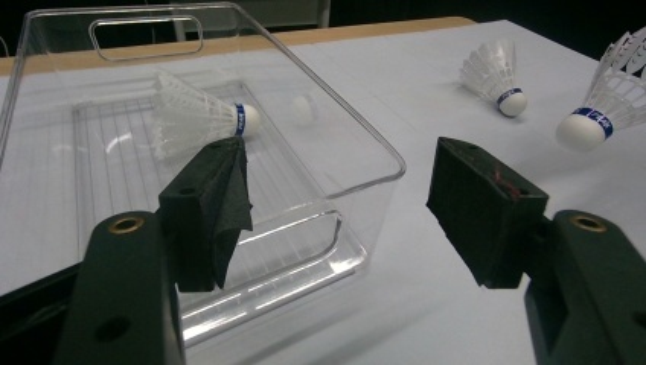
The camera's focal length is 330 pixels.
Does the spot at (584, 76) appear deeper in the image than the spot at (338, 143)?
Yep

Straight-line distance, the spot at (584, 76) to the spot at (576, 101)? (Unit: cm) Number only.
8.8

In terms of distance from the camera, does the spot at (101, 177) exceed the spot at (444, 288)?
Yep

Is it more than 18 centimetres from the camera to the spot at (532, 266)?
Nope

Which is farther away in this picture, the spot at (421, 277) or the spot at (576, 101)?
spot at (576, 101)

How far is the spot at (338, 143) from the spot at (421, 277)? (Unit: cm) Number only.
9.6

